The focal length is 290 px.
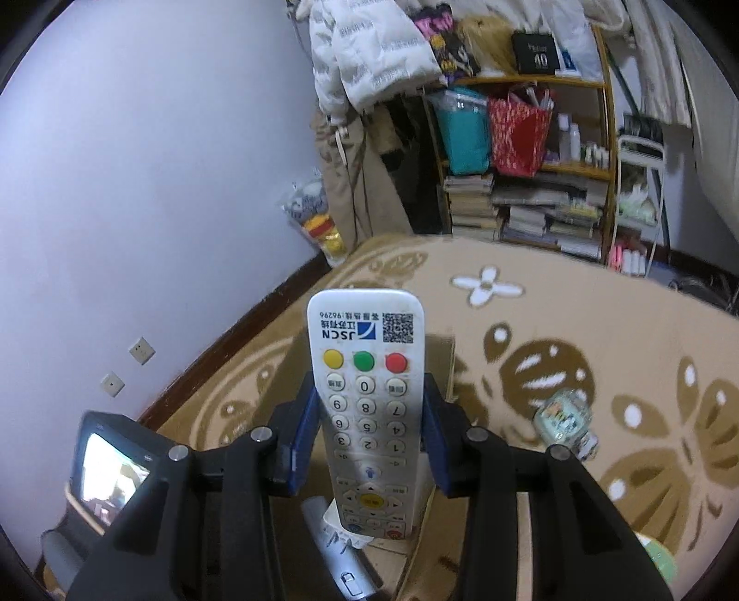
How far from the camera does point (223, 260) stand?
1036mm

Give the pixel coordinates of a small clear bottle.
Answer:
(564, 416)

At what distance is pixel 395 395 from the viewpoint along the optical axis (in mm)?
97

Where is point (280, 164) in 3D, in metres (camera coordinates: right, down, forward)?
(-0.378, -0.616, 1.086)

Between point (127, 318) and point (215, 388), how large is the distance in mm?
758

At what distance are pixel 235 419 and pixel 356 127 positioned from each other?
0.986 metres

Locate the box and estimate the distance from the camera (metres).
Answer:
(439, 365), 0.231 metres

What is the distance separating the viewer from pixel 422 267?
1.560ft

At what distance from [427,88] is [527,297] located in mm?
838

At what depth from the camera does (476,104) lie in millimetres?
707

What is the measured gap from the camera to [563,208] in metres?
0.811

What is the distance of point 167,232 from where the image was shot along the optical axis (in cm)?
83.5

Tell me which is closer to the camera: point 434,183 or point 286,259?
point 434,183

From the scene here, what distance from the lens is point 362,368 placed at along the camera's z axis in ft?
0.319

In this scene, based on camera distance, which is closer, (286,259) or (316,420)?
(316,420)

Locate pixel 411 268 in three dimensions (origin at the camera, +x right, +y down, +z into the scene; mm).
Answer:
(77, -68, 492)

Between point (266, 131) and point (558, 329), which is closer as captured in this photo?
point (558, 329)

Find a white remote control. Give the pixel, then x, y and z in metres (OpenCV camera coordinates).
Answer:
(365, 352), at (-0.001, 0.015, 0.096)

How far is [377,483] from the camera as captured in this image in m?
0.108

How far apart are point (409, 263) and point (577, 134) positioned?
86.5 centimetres
